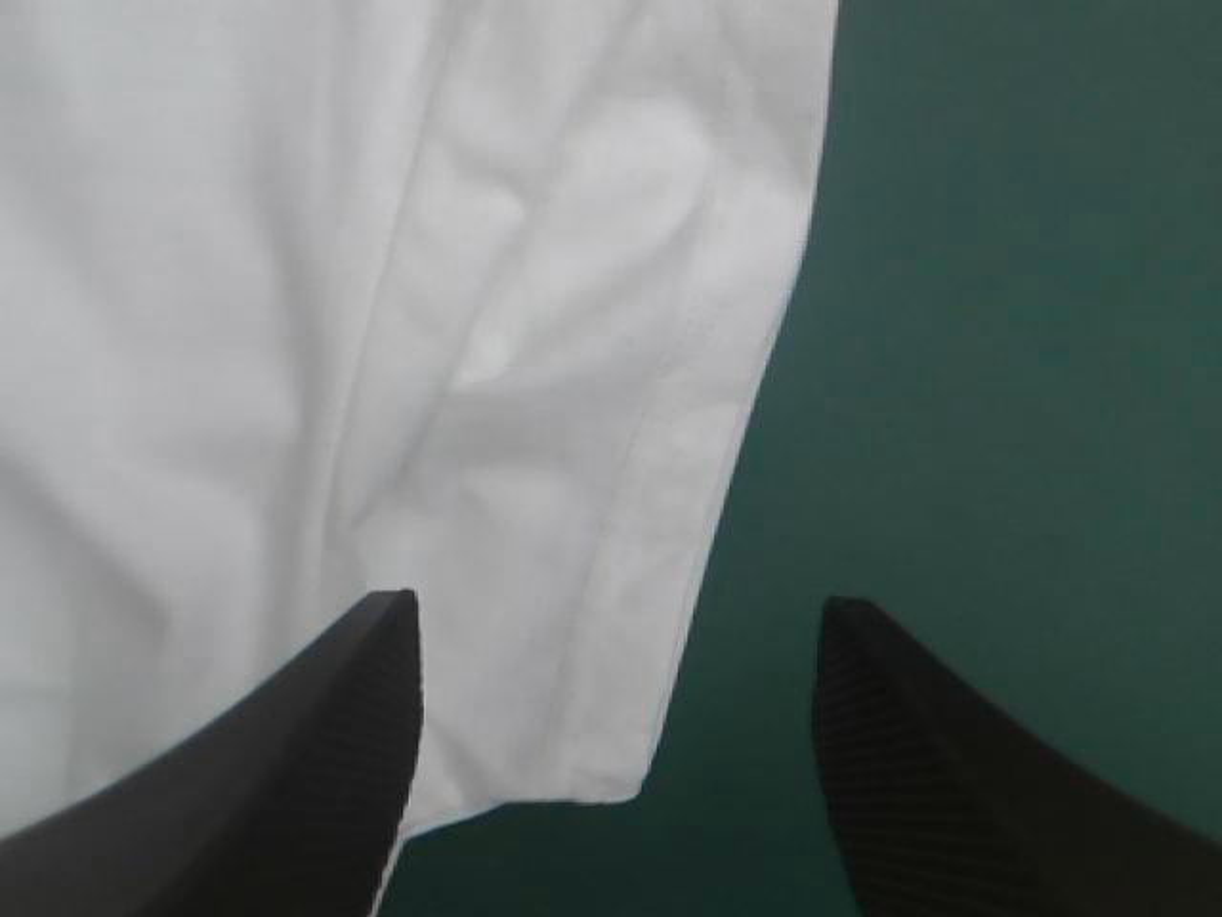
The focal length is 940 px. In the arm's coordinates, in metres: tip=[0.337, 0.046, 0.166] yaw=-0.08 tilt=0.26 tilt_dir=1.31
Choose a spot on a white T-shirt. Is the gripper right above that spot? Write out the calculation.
White T-shirt: pixel (392, 295)
Going straight down, the gripper lands at: (594, 521)
Offset right in the picture ≈ -0.042 m
Offset up in the picture ≈ 0.048 m
Picture right, in the arm's axes = (cos(yaw), sin(yaw)) = (cos(-0.08), sin(-0.08)) = (0.997, -0.080)
Picture up, in the arm's axes = (-sin(yaw), cos(yaw)) = (0.080, 0.997)
Move = offset right × picture right + offset up × picture up = -0.042 × (0.997, -0.080) + 0.048 × (0.080, 0.997) = (-0.038, 0.051) m
Goal = tip + move = (0.337, 0.046) + (-0.038, 0.051) = (0.299, 0.097) m
Distance to move = √((-0.038)² + 0.051²) = 0.064 m
Lined up (within 0.02 m)? 0.064 ≥ 0.02, so no
